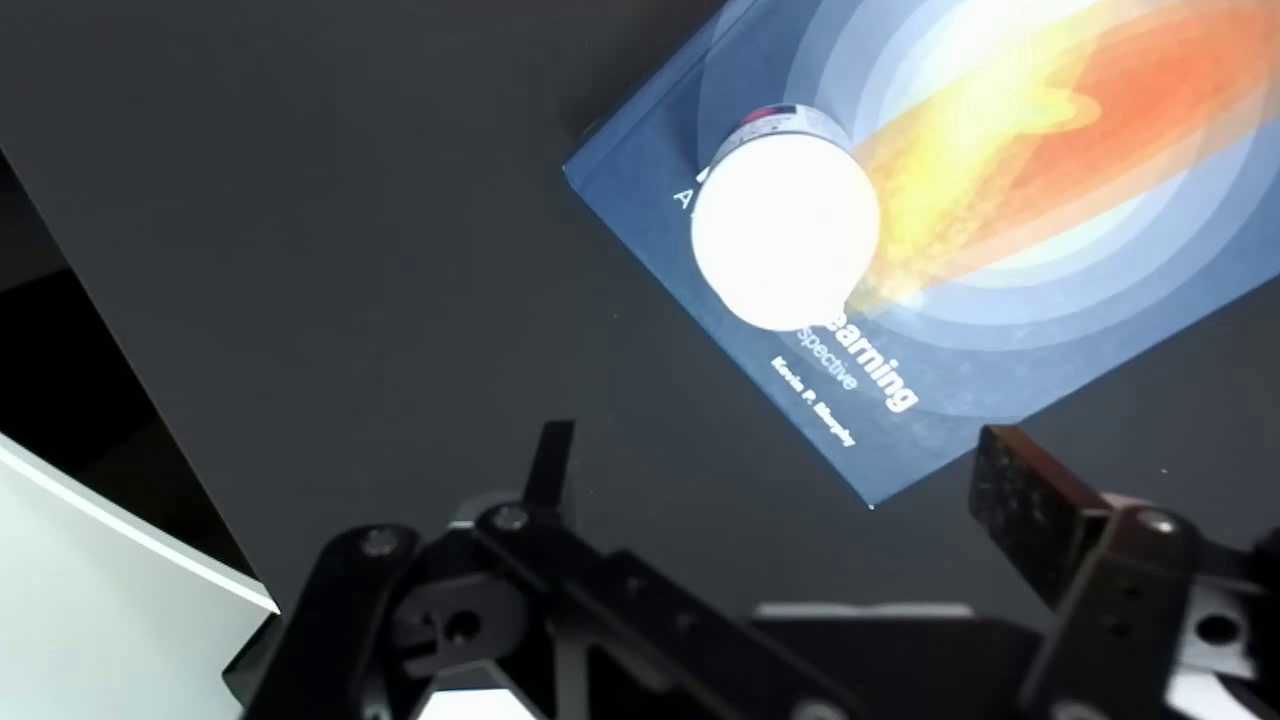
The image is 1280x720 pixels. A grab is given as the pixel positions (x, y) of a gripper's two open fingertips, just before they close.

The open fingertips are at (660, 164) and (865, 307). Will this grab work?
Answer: Yes

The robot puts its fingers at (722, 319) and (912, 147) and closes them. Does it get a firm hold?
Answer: Yes

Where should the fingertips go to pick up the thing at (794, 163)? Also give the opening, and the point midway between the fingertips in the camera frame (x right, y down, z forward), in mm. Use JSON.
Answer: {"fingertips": [[661, 217], [916, 210]], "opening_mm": 76, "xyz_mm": [43, -46, 224]}

